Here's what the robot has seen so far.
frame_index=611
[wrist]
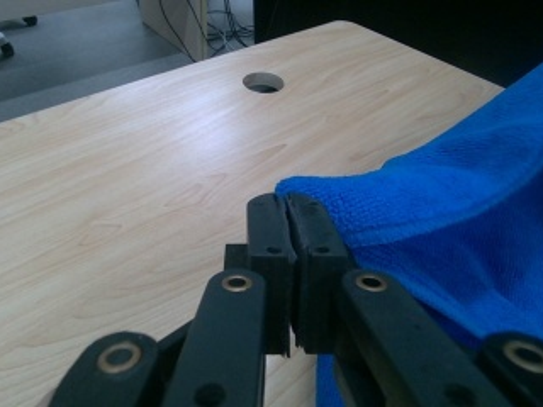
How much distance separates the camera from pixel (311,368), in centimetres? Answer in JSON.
{"value_cm": 21.5}
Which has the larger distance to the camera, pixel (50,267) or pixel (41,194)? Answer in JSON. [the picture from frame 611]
{"value": "pixel (41,194)"}
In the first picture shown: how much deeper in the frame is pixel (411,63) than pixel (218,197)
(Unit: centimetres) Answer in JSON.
{"value_cm": 21.2}
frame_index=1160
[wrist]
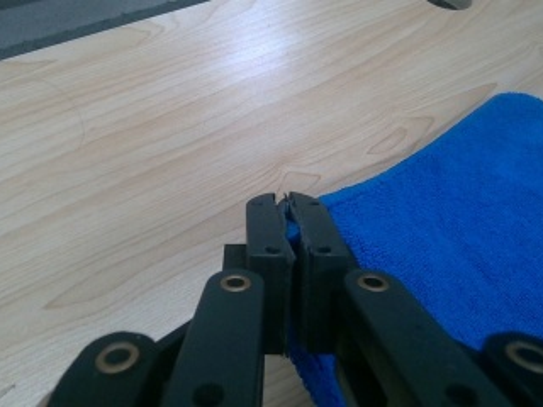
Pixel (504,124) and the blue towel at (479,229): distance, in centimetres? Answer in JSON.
{"value_cm": 8.7}
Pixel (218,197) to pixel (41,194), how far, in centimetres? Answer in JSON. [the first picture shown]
{"value_cm": 14.2}
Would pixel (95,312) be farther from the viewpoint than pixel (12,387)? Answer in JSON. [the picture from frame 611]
{"value": true}
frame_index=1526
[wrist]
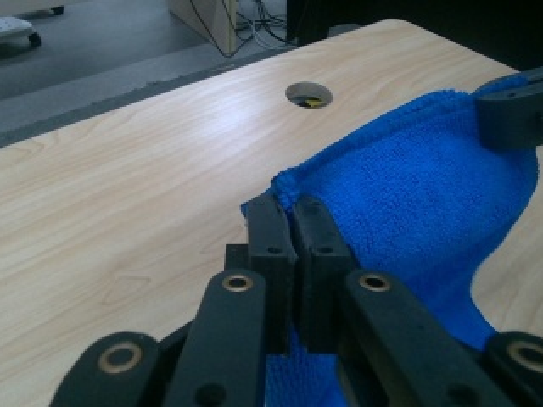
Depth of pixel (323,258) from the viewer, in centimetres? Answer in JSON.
{"value_cm": 7.7}
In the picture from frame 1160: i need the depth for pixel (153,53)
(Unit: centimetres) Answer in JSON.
{"value_cm": 25.8}
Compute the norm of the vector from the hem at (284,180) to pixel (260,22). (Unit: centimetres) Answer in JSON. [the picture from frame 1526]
{"value_cm": 190.2}
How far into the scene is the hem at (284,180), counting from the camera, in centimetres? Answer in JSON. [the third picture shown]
{"value_cm": 11.7}
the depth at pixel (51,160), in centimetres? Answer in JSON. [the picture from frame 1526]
{"value_cm": 29.4}
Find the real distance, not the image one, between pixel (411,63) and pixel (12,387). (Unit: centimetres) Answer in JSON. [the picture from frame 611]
{"value_cm": 54.6}
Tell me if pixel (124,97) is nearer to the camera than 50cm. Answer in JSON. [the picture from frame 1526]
{"value": false}
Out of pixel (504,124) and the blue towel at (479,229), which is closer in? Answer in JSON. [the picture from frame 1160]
{"value": "blue towel at (479,229)"}
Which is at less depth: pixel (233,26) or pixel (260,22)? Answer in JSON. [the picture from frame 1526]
{"value": "pixel (233,26)"}
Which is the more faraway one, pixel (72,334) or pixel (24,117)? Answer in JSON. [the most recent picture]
{"value": "pixel (24,117)"}
